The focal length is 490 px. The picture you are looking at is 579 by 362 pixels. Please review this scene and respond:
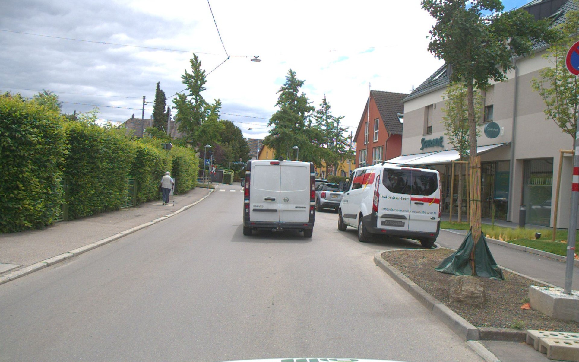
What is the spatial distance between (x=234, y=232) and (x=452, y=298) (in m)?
8.10

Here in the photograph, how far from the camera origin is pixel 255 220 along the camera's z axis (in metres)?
11.9

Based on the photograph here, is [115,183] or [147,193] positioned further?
[147,193]

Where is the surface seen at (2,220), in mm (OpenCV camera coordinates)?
(-6086, 840, 10173)

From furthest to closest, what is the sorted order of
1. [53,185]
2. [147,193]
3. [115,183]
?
[147,193] > [115,183] > [53,185]

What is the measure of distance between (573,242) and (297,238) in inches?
273

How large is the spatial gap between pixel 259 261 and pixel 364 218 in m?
4.62

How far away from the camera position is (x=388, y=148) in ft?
141

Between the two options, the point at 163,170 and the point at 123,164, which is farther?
the point at 163,170

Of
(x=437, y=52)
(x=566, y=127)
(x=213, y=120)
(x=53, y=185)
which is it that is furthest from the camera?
(x=213, y=120)

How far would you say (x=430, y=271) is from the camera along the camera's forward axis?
7749 millimetres

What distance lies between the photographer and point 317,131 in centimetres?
5293

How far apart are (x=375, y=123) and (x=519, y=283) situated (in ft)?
132

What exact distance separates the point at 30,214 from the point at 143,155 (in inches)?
417

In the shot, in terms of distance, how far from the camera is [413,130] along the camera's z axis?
3207cm

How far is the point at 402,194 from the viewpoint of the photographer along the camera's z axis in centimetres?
1201

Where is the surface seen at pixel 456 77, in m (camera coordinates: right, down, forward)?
(2.82, -1.67, 8.45)

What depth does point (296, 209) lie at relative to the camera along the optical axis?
12.0 metres

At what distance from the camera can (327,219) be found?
19.7 metres

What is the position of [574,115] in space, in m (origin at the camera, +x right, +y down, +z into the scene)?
(7.49, -1.58, 13.02)

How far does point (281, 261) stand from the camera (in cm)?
882

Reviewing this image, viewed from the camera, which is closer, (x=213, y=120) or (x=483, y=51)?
(x=483, y=51)

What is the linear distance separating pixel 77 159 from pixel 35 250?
517cm
